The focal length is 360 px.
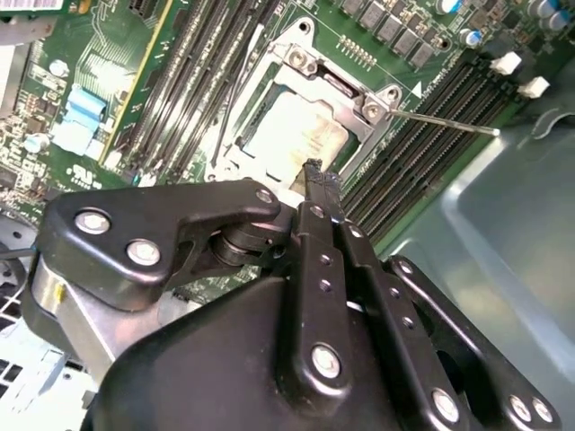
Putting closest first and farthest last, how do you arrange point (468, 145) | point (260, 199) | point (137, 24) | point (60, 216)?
1. point (60, 216)
2. point (260, 199)
3. point (137, 24)
4. point (468, 145)

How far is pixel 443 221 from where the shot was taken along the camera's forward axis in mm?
203

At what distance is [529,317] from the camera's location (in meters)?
0.14

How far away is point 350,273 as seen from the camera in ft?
0.35

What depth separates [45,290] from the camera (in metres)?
0.07

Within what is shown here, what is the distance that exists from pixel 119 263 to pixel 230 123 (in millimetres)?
137

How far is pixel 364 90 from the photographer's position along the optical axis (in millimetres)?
178

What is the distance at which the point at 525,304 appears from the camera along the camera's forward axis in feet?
0.46

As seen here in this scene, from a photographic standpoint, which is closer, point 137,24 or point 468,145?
point 137,24

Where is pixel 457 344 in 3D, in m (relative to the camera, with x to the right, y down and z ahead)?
(0.047, 0.036, 0.097)

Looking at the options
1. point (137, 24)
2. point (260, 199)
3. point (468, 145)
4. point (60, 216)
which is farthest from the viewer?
point (468, 145)

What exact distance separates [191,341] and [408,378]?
0.04 meters

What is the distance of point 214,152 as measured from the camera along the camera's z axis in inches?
7.77

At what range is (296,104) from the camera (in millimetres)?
180

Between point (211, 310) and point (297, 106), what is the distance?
0.13 meters

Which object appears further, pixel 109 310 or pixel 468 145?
pixel 468 145

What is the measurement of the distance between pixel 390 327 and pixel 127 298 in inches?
2.20

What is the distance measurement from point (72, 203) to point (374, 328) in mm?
72

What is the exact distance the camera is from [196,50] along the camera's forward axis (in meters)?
0.17

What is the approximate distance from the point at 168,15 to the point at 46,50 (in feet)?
0.26

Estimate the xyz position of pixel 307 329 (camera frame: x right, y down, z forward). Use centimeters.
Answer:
(0.4, 2.2, 6.7)

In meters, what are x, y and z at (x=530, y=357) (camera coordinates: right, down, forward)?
(0.088, 0.052, 0.127)

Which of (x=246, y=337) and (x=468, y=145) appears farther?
(x=468, y=145)
